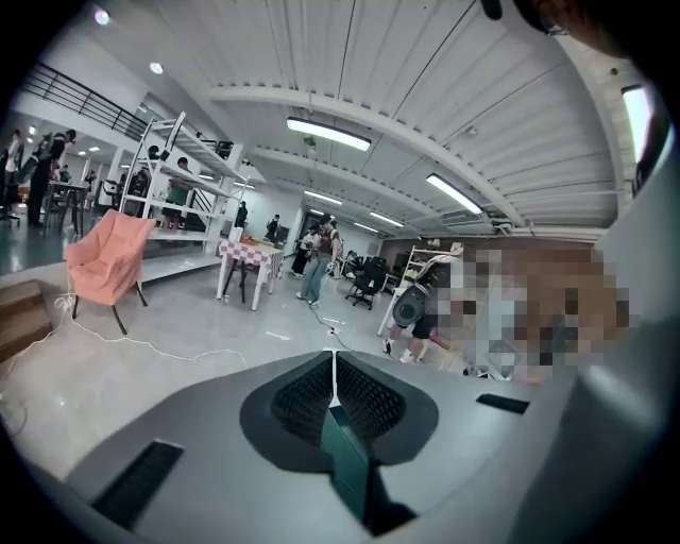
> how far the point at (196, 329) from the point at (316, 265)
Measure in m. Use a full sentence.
A string stretched from the point at (196, 329) to the point at (316, 265) would measure 1.929 m.
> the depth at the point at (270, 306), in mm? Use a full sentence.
In this image, the depth of the point at (270, 306) is roughly 2142 mm.
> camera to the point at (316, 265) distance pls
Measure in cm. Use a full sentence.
The point at (316, 265) has a depth from the camera of 269.7 cm.
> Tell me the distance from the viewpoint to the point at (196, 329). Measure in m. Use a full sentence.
The point at (196, 329) appears at a camera distance of 1.150 m.
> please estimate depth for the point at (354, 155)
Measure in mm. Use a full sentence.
From where the picture was taken, the point at (354, 155) is about 2623 mm away.
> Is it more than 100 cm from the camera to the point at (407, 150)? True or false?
True
